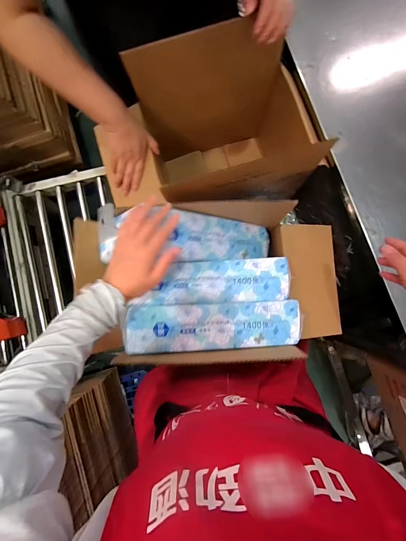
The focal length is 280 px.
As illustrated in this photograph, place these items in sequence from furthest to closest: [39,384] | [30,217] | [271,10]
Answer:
1. [30,217]
2. [271,10]
3. [39,384]

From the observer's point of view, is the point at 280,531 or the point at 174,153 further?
the point at 174,153

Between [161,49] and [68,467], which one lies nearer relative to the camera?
[161,49]

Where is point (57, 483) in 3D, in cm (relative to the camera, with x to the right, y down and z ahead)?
(-15.2, 22.2, 28.8)

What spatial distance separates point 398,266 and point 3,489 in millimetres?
528

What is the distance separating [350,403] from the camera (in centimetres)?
135.6

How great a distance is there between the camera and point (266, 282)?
22.44 inches

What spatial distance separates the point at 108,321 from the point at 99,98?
1.467 ft

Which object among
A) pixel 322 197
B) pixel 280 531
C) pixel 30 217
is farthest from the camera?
pixel 30 217

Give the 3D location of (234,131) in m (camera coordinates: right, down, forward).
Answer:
(0.096, -0.432, 0.854)

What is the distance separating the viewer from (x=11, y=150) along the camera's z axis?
108.5 cm

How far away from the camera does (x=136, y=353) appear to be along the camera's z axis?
52.0cm

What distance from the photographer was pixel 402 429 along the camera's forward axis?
2.743ft

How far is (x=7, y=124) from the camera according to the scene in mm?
992

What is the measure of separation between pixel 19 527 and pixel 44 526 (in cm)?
2.0

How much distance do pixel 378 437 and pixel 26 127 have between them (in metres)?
2.069

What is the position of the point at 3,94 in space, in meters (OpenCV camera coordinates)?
(-0.658, -0.581, 0.913)

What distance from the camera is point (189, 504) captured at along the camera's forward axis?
21.3 centimetres

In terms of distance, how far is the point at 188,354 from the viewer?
53.9cm

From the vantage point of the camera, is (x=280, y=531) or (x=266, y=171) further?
(x=266, y=171)

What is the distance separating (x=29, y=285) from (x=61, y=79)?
0.709 metres

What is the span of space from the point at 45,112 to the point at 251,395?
1.294 meters

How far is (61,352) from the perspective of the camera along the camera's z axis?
341mm
